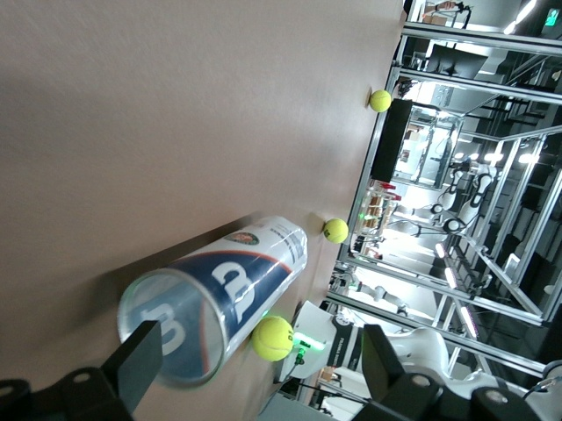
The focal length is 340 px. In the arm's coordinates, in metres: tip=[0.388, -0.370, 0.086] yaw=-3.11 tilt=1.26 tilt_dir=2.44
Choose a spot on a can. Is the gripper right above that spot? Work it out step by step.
Can: at (212, 296)
Going straight down, the gripper lands at: (106, 279)
Gap right in the picture ≈ 0.021 m
Gap up in the picture ≈ -0.014 m
Picture right, in the arm's axes = (cos(yaw), sin(yaw)) = (cos(-3.11), sin(-3.11)) = (-1.000, -0.032)
Picture up, in the arm's axes = (-sin(yaw), cos(yaw)) = (0.032, -1.000)
Move = gap right · picture right + gap up · picture up = 0.021 · (-1.000, -0.032) + (-0.014) · (0.032, -1.000) = (-0.021, 0.013) m
Goal = tip + move = (0.388, -0.370) + (-0.021, 0.013) = (0.367, -0.357) m
Distance to move = √((-0.021)² + 0.013²) = 0.025 m
Lined up (within 0.02 m)? 0.025 ≥ 0.02, so no
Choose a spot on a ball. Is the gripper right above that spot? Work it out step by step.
Ball: at (272, 335)
Going straight down, the gripper lands at: (106, 279)
Gap right in the picture ≈ 0.146 m
Gap up in the picture ≈ -0.336 m
Picture right, in the arm's axes = (cos(yaw), sin(yaw)) = (cos(-3.11), sin(-3.11)) = (-1.000, -0.032)
Picture up, in the arm's axes = (-sin(yaw), cos(yaw)) = (0.032, -1.000)
Move = gap right · picture right + gap up · picture up = 0.146 · (-1.000, -0.032) + (-0.336) · (0.032, -1.000) = (-0.157, 0.331) m
Goal = tip + move = (0.388, -0.370) + (-0.157, 0.331) = (0.231, -0.039) m
Distance to move = √((-0.157)² + 0.331²) = 0.366 m
Lined up (within 0.02 m)? 0.366 ≥ 0.02, so no
